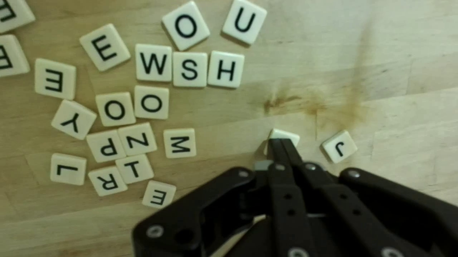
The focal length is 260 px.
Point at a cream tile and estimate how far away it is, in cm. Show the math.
Location: (284, 133)
Endpoints: (269, 132), (299, 141)
Span in pixels = √((299 − 269)² + (141 − 132)²) = 31 px
Physical span ≈ 2.2 cm
Distance = focal length × physical span ÷ span in pixels = 260 × 2.2 ÷ 31 = 18.5 cm
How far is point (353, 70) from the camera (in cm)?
16.1
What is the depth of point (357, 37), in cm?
15.3
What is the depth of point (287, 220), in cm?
8.3
